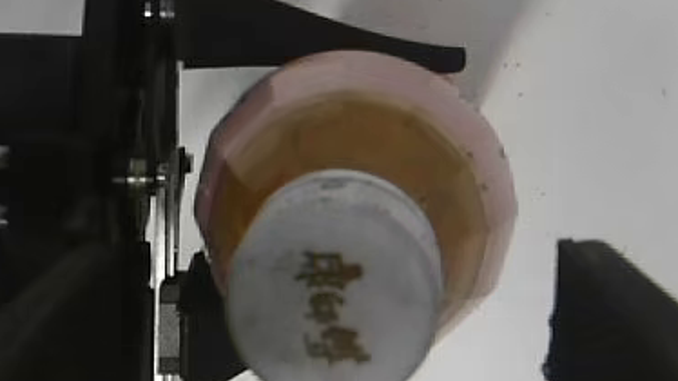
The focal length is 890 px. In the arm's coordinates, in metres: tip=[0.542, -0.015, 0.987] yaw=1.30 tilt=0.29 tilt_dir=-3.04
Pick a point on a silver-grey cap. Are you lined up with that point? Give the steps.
Silver-grey cap: at (334, 311)
Going straight down, the gripper lands at: (339, 311)
Offset right in the picture: about 0.001 m
Offset up in the picture: about 0.004 m
Picture right, in the arm's axes = (cos(yaw), sin(yaw)) = (cos(1.30), sin(1.30)) = (0.267, 0.964)
Picture up, in the arm's axes = (-sin(yaw), cos(yaw)) = (-0.964, 0.267)
Move = offset right * picture right + offset up * picture up = 0.001 * (0.267, 0.964) + 0.004 * (-0.964, 0.267) = (-0.004, 0.002) m
Goal = tip + move = (0.542, -0.015) + (-0.004, 0.002) = (0.538, -0.013) m
Length of the move = sqrt((-0.004)^2 + 0.002^2) = 0.004 m
Lined up (within 0.02 m)? 0.004 < 0.02, so yes
